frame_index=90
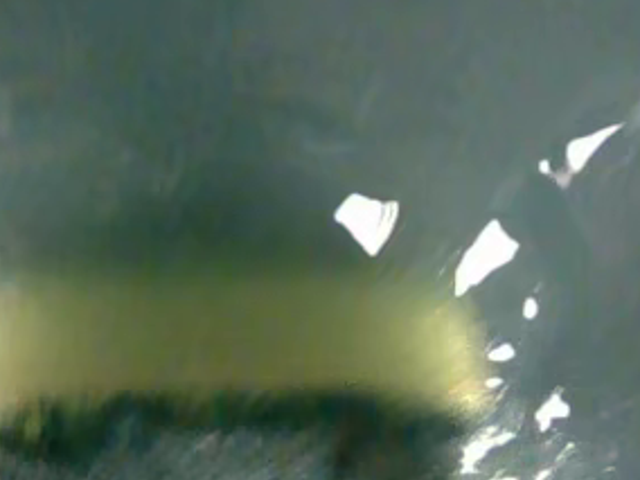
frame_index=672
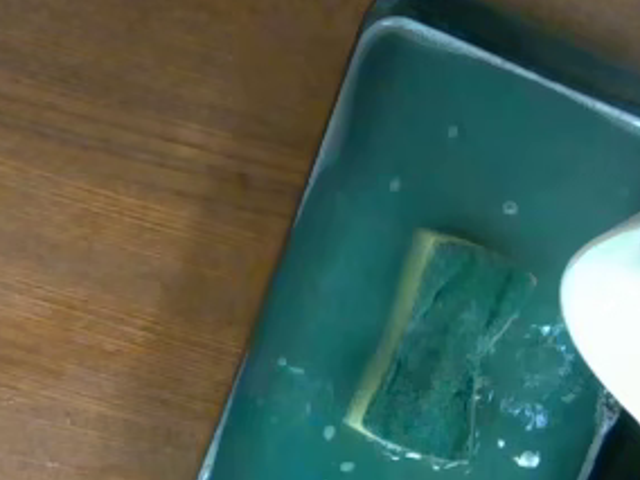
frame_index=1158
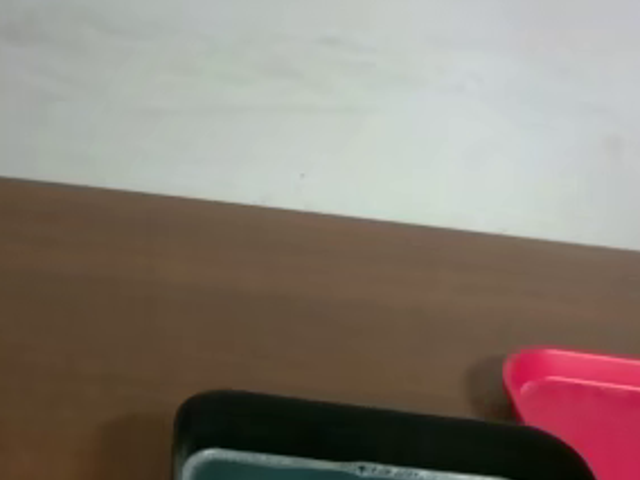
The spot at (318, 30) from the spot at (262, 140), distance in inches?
~3.8 inches

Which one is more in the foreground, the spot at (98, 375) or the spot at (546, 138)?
the spot at (98, 375)

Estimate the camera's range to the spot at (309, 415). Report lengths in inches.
~13.4 inches

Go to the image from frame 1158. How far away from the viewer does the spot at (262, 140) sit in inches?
~24.2 inches

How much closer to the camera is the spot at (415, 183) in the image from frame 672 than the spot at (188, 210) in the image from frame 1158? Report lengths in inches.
10.4 inches

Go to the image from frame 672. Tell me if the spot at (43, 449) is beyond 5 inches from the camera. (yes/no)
yes

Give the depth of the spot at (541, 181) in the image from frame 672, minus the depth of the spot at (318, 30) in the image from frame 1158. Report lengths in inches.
-9.1 inches

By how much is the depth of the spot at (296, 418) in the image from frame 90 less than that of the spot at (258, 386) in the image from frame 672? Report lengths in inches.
9.6 inches

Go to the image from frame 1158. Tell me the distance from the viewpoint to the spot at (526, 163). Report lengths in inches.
~26.2 inches

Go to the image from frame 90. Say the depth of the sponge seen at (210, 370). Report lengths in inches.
~3.1 inches

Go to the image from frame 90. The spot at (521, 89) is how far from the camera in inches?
~3.1 inches

